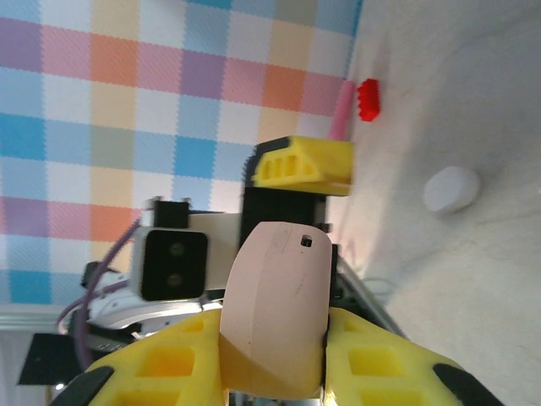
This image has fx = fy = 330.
If you measured from the camera, would pixel (364, 205) or pixel (42, 269) be closer? Answer in a sentence.
Weighing pixel (364, 205) against pixel (42, 269) for camera distance, the nearer is pixel (364, 205).
Estimate depth: pixel (335, 190). Answer in a sentence.
In camera coordinates, pixel (335, 190) has a depth of 0.161 metres.
For pixel (486, 18) and pixel (119, 264), which is farther from the camera? Answer in a sentence.
Between pixel (486, 18) and pixel (119, 264), the object deeper in the scene is pixel (119, 264).
How far is pixel (315, 184) from me, looking through this camera? Answer in a sentence.
Judging by eye, pixel (315, 184) is 0.157 metres from the camera.
Please report the distance between the lens and pixel (108, 325). Answer in a sentence.
Pixel (108, 325) sits 0.439 metres from the camera.
For the log: distance between pixel (364, 205) and pixel (315, 184)? Answer in a sentence.
Pixel (364, 205) and pixel (315, 184) are 0.424 metres apart.
If you stretched a string from pixel (42, 269) straight to pixel (108, 325), how long would it be? Answer in a sentence.
Pixel (42, 269) and pixel (108, 325) sit about 0.452 metres from each other.
